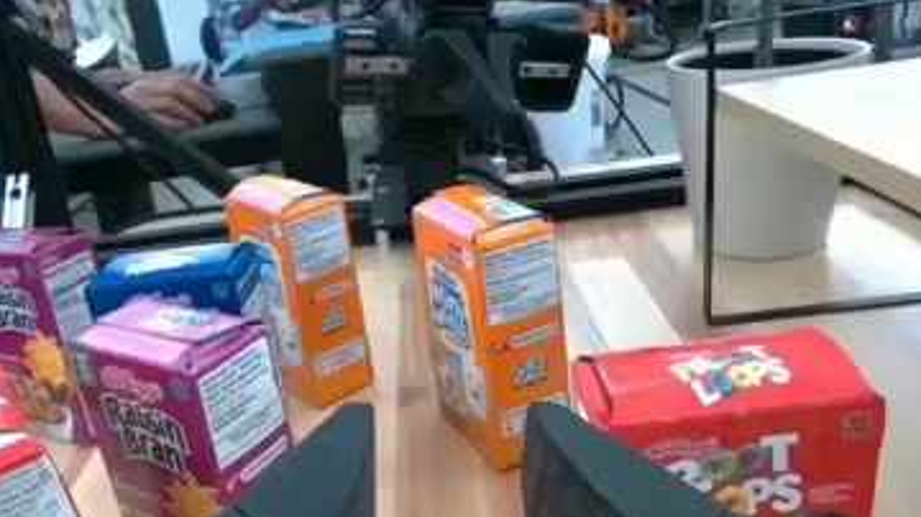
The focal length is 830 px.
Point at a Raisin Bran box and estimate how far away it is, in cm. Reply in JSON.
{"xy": [172, 362], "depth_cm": 28.5}
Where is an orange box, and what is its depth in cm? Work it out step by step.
Pixel: (484, 241)
Opposite edges: (479, 186), (507, 466)
Apparent size = sqrt((507 - 479)^2 + (466 - 186)^2) = 281 px
True size ≈ 13.3 cm
Depth = focal length * true size / apparent size = 830 * 13.3 / 281 = 39.3 cm
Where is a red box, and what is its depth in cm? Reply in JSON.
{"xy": [753, 410], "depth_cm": 20.6}
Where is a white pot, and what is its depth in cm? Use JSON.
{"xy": [776, 188], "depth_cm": 52.6}
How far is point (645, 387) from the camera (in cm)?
21.8
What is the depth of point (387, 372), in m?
0.492
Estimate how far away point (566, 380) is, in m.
0.390
